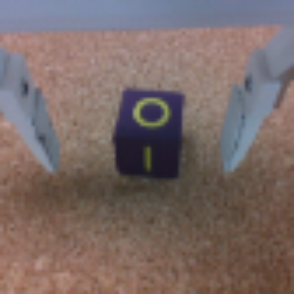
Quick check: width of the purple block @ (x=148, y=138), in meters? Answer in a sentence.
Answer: The purple block @ (x=148, y=138) is approximately 0.032 m in width.
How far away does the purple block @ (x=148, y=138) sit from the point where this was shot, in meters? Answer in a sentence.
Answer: The purple block @ (x=148, y=138) appears at a camera distance of 0.185 m.
